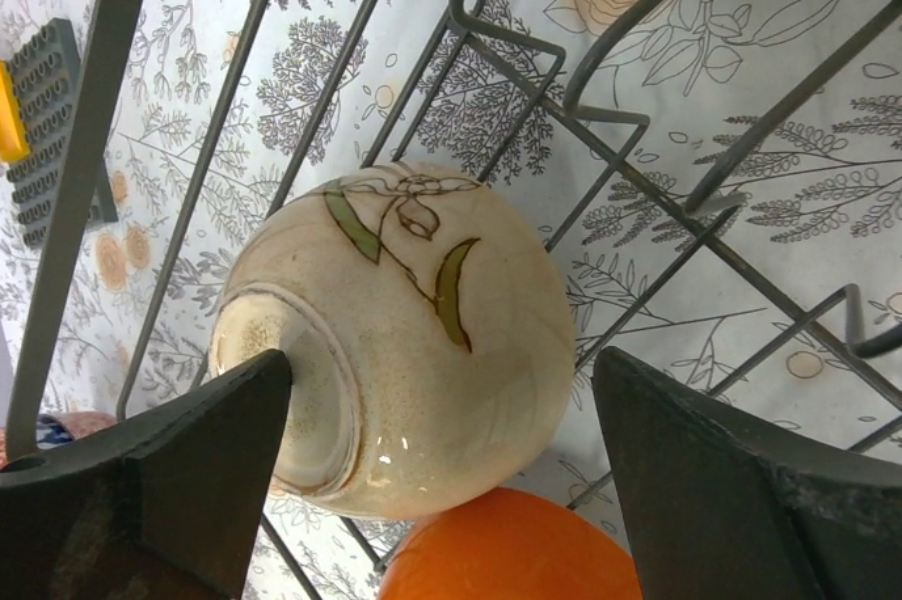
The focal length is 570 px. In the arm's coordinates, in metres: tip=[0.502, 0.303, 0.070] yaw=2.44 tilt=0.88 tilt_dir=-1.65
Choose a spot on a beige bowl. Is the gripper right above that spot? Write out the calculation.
Beige bowl: at (395, 282)
Spot straight below the gripper: (441, 361)
Offset right in the picture ~ -0.004 m
Offset up in the picture ~ 0.023 m
Picture right, in the arm's axes = (cos(yaw), sin(yaw)) = (cos(2.44), sin(2.44)) = (-0.764, 0.645)
Picture up, in the arm's axes = (-sin(yaw), cos(yaw)) = (-0.645, -0.764)
Move = offset right * picture right + offset up * picture up = -0.004 * (-0.764, 0.645) + 0.023 * (-0.645, -0.764) = (-0.012, -0.020) m
New position = tip + move = (0.502, 0.303) + (-0.012, -0.020) = (0.490, 0.283) m
Distance to move = sqrt((-0.012)**2 + (-0.020)**2) = 0.023 m
Lined up (within 0.02 m)? 0.023 >= 0.02, so no
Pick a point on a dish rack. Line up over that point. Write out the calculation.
Dish rack: at (703, 212)
Spot straight below the gripper: (441, 361)
Offset right in the picture ~ 0.049 m
Offset up in the picture ~ 0.037 m
Picture right, in the arm's axes = (cos(yaw), sin(yaw)) = (cos(2.44), sin(2.44)) = (-0.764, 0.645)
Picture up, in the arm's axes = (-sin(yaw), cos(yaw)) = (-0.645, -0.764)
Move = offset right * picture right + offset up * picture up = 0.049 * (-0.764, 0.645) + 0.037 * (-0.645, -0.764) = (-0.061, 0.003) m
New position = tip + move = (0.502, 0.303) + (-0.061, 0.003) = (0.441, 0.306) m
Distance to move = sqrt((-0.061)**2 + 0.003**2) = 0.061 m
Lined up to begin with (within 0.02 m)? 0.061 >= 0.02, so no
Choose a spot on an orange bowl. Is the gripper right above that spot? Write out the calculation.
Orange bowl: at (506, 548)
Spot straight below the gripper: (441, 361)
Offset right in the picture ~ 0.009 m
Offset up in the picture ~ -0.063 m
Picture right, in the arm's axes = (cos(yaw), sin(yaw)) = (cos(2.44), sin(2.44)) = (-0.764, 0.645)
Picture up, in the arm's axes = (-sin(yaw), cos(yaw)) = (-0.645, -0.764)
Move = offset right * picture right + offset up * picture up = 0.009 * (-0.764, 0.645) + (-0.063) * (-0.645, -0.764) = (0.034, 0.054) m
New position = tip + move = (0.502, 0.303) + (0.034, 0.054) = (0.536, 0.357) m
Distance to move = sqrt(0.034**2 + 0.054**2) = 0.064 m
Lined up (within 0.02 m)? 0.064 >= 0.02, so no
